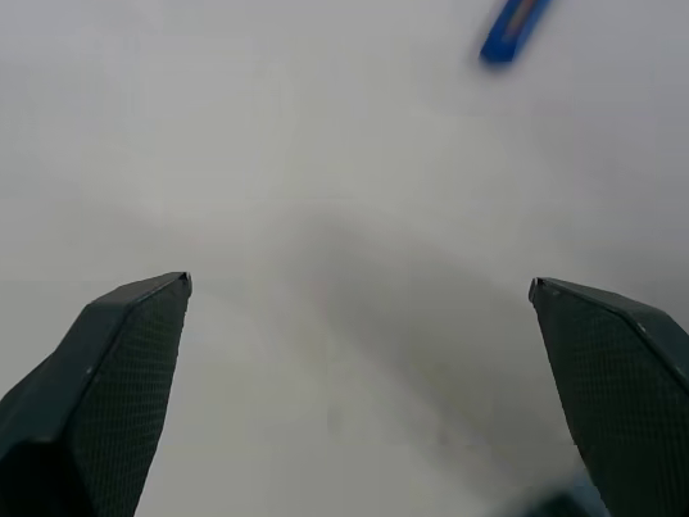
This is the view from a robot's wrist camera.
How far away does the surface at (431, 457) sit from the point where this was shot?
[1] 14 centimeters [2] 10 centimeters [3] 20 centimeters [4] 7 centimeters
1
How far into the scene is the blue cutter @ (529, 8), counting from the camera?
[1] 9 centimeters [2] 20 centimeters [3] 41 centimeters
2
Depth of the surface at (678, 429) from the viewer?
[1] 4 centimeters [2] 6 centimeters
2
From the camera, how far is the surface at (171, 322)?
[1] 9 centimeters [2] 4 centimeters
1
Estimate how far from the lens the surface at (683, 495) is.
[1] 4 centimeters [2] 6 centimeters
2
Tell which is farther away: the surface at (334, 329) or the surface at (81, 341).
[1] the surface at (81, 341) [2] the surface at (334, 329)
2
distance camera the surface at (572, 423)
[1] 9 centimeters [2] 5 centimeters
1
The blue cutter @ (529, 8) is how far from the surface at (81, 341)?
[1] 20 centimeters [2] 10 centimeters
1
